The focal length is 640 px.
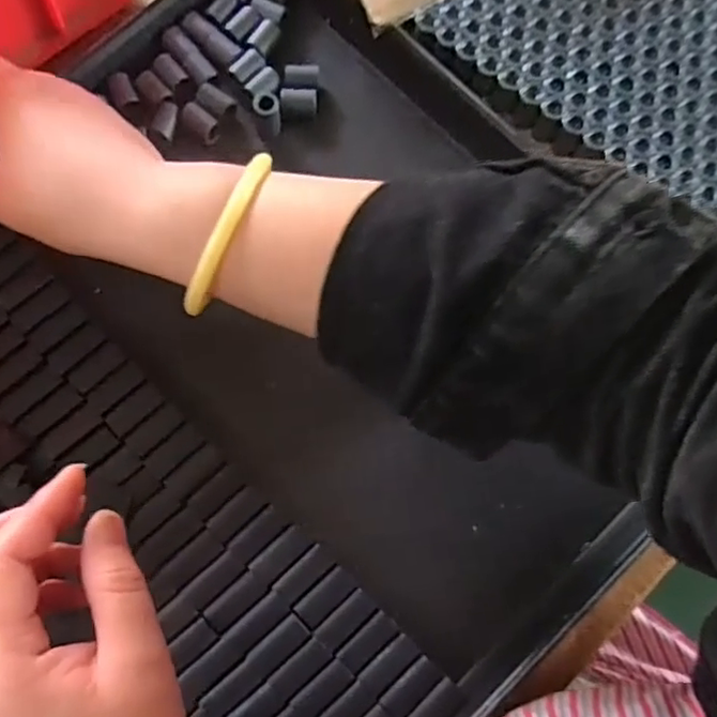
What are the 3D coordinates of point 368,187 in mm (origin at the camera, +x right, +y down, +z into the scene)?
(3, -58, 251)

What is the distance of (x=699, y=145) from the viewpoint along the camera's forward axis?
1.278 feet

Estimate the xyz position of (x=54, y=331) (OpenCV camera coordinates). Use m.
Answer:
(-0.161, -0.011, 0.338)

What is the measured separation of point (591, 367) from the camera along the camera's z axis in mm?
220

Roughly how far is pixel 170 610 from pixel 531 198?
236 millimetres

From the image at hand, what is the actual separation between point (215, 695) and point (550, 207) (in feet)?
0.827

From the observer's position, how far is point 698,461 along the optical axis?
19.9cm

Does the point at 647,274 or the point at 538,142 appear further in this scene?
the point at 538,142

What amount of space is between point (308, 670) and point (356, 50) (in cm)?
35.2

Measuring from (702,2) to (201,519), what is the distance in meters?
0.402

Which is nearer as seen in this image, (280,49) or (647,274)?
(647,274)

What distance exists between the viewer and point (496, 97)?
40.3 centimetres

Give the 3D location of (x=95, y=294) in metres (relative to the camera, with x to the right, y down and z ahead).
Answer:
(-0.137, -0.029, 0.339)

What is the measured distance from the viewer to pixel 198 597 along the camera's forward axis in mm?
297

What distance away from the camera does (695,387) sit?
203mm

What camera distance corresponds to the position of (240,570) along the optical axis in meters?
0.304

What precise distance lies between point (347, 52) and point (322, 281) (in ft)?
0.739

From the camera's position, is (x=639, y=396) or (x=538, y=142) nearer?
(x=639, y=396)

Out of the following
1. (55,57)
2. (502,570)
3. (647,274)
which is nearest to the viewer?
(647,274)

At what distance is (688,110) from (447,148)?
131mm

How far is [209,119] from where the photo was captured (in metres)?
0.387

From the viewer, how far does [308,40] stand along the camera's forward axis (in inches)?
16.49

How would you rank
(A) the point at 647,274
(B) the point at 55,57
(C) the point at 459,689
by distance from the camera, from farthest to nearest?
(B) the point at 55,57
(C) the point at 459,689
(A) the point at 647,274
